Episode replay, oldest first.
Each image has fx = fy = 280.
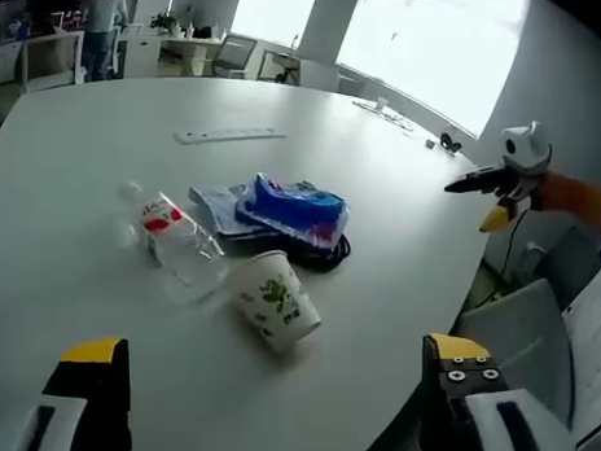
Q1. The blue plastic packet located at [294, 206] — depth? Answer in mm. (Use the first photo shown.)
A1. 359 millimetres

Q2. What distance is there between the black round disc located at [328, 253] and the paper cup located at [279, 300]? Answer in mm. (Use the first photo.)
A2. 122 millimetres

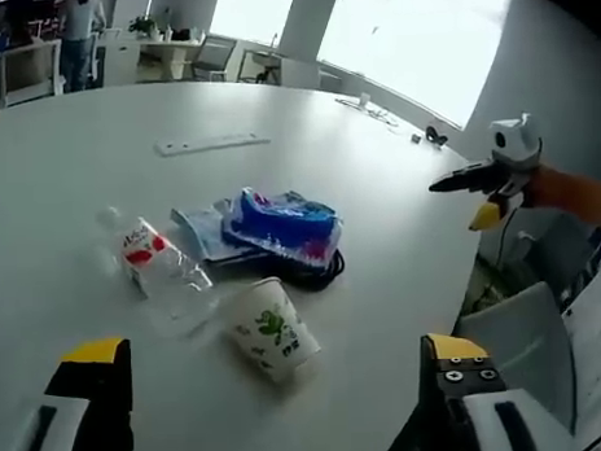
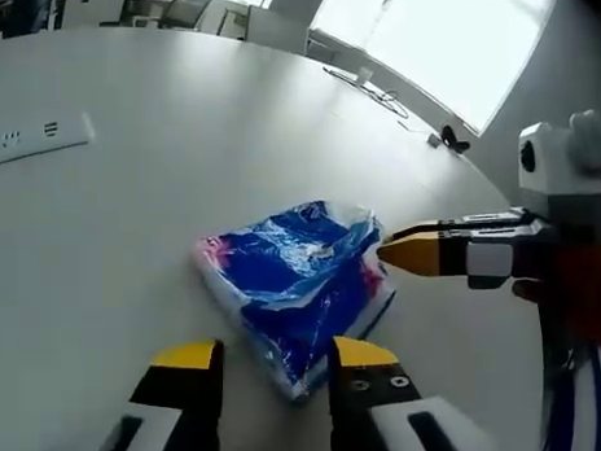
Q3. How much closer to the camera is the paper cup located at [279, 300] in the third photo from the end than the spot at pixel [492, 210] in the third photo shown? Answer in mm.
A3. 469 millimetres

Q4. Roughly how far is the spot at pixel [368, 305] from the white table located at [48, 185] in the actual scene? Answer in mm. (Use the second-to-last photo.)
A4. 528 millimetres

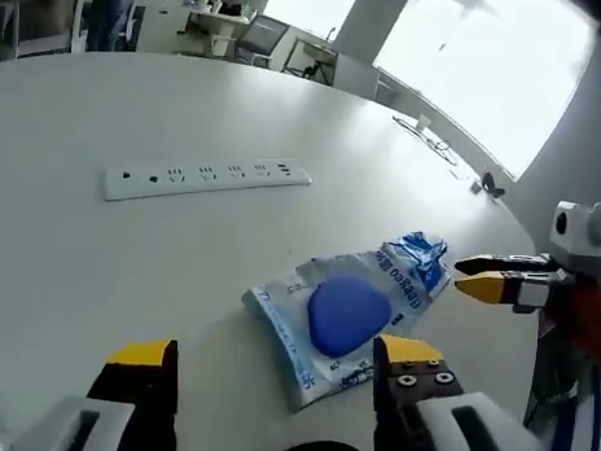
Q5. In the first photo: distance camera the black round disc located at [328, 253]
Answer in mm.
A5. 342 millimetres

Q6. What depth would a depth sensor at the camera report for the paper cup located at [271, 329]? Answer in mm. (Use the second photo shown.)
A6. 218 millimetres

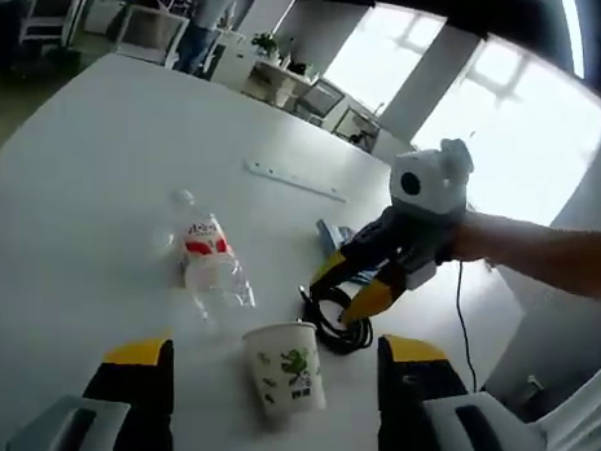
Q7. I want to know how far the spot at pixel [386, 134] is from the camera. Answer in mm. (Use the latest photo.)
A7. 1643 millimetres

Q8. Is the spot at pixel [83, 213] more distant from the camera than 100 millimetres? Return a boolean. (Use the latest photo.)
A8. true

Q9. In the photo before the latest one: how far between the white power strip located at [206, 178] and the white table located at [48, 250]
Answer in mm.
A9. 205 millimetres

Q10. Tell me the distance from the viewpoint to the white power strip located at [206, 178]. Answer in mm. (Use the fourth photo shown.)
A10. 319 millimetres

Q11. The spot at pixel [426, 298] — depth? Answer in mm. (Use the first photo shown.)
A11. 388 millimetres

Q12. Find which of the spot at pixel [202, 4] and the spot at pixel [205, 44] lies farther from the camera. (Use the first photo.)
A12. the spot at pixel [202, 4]

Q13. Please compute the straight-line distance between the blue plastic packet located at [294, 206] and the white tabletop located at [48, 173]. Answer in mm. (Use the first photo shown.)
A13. 414 millimetres

